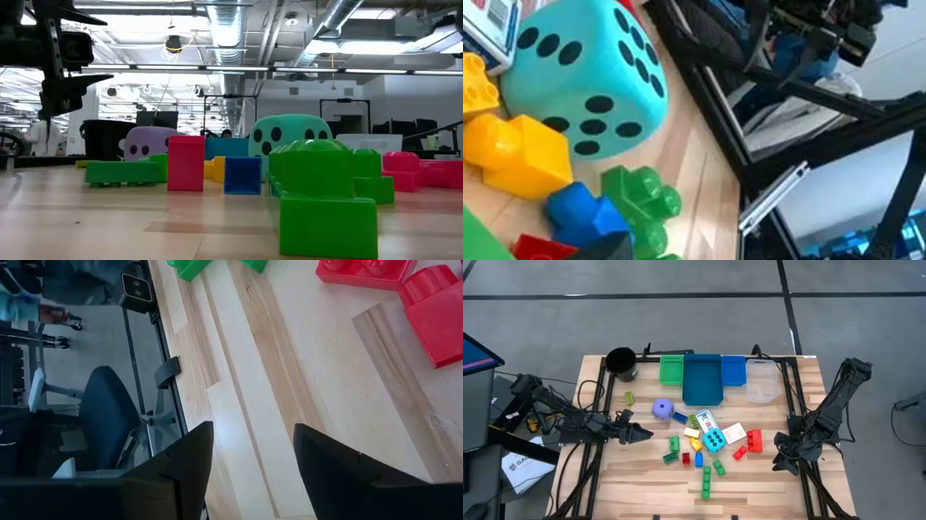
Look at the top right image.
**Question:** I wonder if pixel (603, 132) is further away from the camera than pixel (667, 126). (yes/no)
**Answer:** no

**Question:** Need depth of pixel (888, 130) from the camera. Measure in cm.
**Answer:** ~71.9 cm

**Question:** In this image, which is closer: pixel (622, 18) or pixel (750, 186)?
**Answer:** pixel (622, 18)

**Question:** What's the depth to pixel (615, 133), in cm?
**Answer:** ~34.3 cm

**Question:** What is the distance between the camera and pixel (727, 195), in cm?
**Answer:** ~70.1 cm

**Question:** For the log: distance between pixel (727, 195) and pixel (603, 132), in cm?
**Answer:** ~38.6 cm

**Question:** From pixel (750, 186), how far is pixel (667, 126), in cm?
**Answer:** ~24.2 cm

